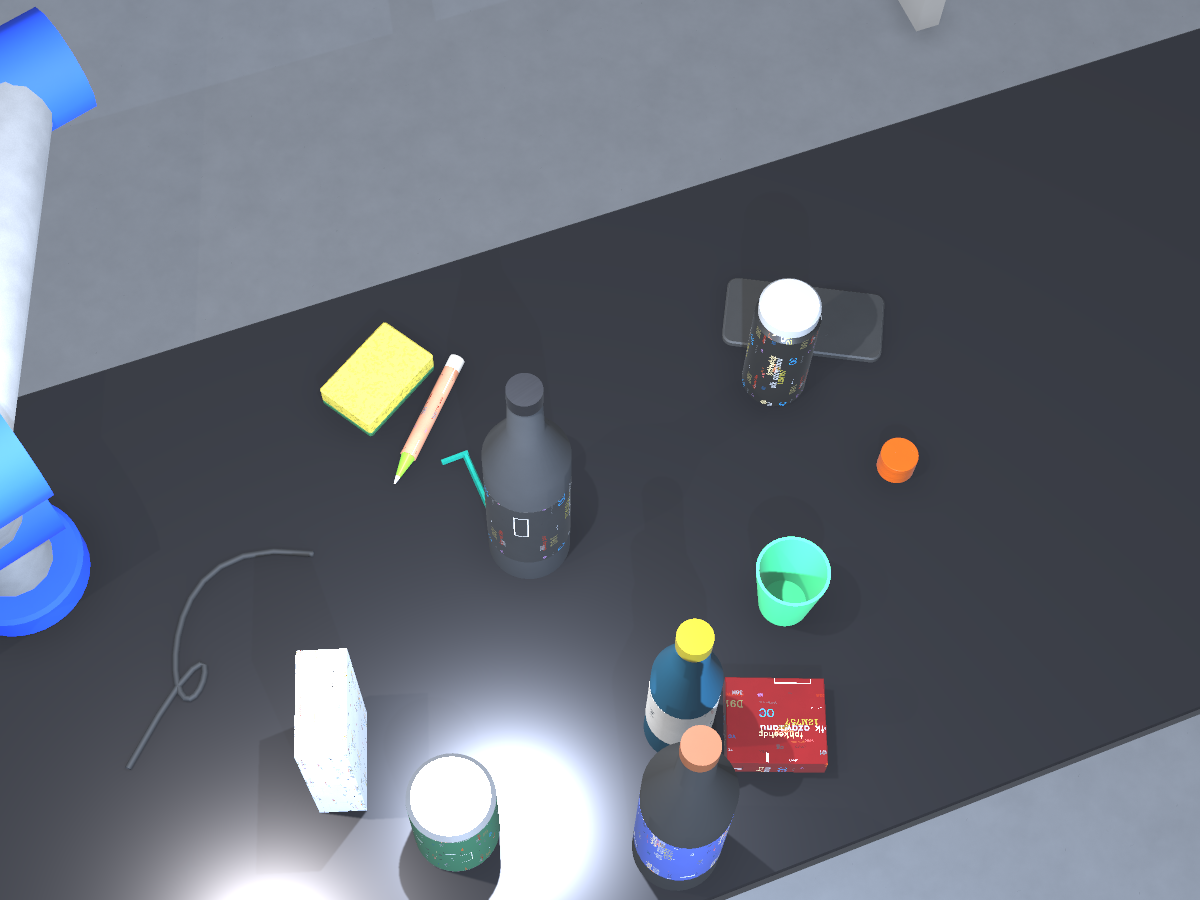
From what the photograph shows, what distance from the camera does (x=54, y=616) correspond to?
1599 millimetres

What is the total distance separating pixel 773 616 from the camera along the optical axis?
1607 mm

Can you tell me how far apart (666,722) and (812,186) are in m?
0.637

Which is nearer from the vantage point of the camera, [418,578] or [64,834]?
[64,834]

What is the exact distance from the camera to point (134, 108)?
8.826 ft

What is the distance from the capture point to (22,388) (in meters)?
2.475

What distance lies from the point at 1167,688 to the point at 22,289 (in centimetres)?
104.7

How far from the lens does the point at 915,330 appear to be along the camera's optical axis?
177.1 cm

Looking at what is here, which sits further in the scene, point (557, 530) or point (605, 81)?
point (605, 81)

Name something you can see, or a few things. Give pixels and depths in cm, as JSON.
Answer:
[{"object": "jar", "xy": [781, 341], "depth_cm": 161.4}]

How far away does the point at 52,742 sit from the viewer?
5.138ft

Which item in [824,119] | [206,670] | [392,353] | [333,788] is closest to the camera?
[333,788]

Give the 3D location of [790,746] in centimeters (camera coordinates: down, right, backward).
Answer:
(25.9, 16.6, -155.0)

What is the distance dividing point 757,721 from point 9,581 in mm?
669

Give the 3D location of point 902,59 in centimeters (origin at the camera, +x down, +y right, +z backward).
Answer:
(-60.8, 47.1, -276.4)

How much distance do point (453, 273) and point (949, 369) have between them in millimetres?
504

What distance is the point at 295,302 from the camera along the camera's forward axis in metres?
2.546

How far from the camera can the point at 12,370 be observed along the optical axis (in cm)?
132.1
